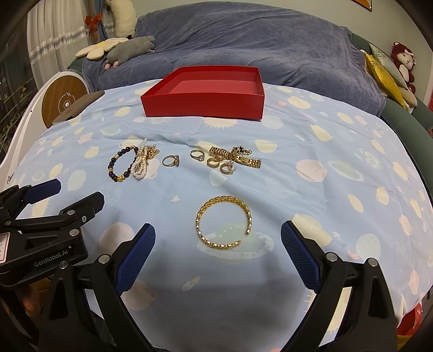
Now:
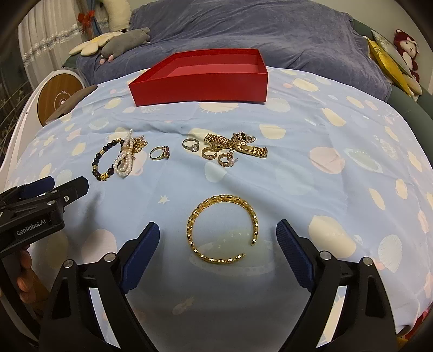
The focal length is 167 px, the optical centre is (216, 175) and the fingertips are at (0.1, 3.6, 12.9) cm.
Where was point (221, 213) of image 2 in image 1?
[222, 210]
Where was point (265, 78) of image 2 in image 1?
[262, 99]
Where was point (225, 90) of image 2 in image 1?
[226, 108]
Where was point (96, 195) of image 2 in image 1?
[112, 194]
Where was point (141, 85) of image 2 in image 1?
[152, 98]
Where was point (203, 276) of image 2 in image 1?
[207, 259]
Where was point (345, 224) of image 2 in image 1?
[324, 222]
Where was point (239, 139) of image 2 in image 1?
[237, 151]
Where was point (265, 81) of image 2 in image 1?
[262, 101]
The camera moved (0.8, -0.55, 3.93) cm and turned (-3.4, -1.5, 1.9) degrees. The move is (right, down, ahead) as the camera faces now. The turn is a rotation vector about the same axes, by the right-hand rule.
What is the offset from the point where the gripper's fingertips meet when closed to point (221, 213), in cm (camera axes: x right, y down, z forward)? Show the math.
Same point in image 1: (222, 210)
Lens distortion: small
Corrected for the turn = (222, 210) rotated by (3.4, 1.5, -1.9) degrees = (227, 200)
Parallax in y = 200 - 213 = -13 px
Pixels from centre = 200 - 175 = 25 px
Depth = (focal length × move down - pixels from centre × move ahead) / parallax = (167 × (-0.55) - 25 × 3.93) / (-13) = (-91.85 - 98.25) / (-13) = -190.1 / (-13) = 14.6 cm
Right of the camera = (x - centre x) × depth / focal length = (221 - 216) × 14.6 / 167 = 0.4 cm
Down from the camera = (y - centre y) × depth / focal length = (213 - 175) × 14.6 / 167 = 3.3 cm
From the fingertips = (right, down, depth) - fingertips = (0.4, 3.3, 14.6) - (0.1, 3.6, 12.9) = (0.3, -0.3, 1.7) cm
Is that point where the fingertips would close? no
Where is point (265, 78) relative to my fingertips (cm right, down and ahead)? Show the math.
Same point in image 1: (262, 99)
Lens distortion: too large to triangulate
Depth ≈ 20.8 cm
Right of the camera ≈ 7.2 cm
Down from the camera ≈ -14.2 cm
From the fingertips = (right, down, depth) - fingertips = (7.2, -14.2, 20.8) - (0.1, 3.6, 12.9) = (7.1, -17.8, 7.9) cm
Is that point where the fingertips would close? no
